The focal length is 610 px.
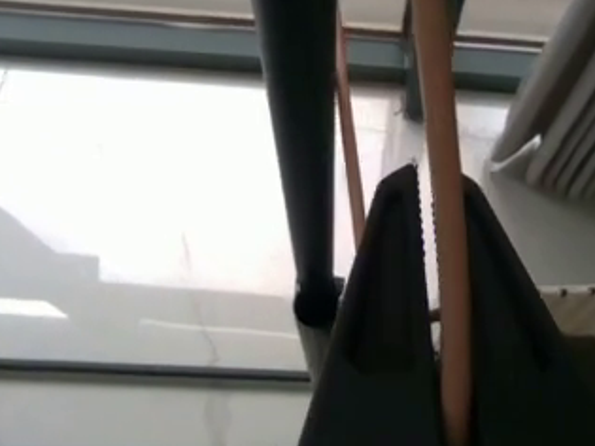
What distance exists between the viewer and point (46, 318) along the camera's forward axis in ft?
3.578

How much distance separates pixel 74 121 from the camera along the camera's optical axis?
1.211 m

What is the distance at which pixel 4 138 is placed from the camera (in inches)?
47.33

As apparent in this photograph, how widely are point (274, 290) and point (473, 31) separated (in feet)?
2.061

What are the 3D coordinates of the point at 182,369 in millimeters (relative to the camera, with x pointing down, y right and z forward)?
(240, -185, 1040)

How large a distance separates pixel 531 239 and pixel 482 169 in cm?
16.7

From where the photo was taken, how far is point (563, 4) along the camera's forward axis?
1.047m

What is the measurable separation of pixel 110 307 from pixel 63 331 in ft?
0.275

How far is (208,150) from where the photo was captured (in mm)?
1186

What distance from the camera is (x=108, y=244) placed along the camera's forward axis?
113.1 centimetres

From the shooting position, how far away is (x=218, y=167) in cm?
117.4

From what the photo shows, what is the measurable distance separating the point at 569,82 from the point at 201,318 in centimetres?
72.1

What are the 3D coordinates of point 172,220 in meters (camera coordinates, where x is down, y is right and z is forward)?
(-0.006, -0.221, 1.143)

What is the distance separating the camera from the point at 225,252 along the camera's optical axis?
112.0cm

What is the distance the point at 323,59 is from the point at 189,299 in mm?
964

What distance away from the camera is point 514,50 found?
46.02 inches

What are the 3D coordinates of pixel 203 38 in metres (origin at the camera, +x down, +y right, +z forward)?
(-0.361, -0.181, 1.208)

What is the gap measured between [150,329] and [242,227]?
23.6cm
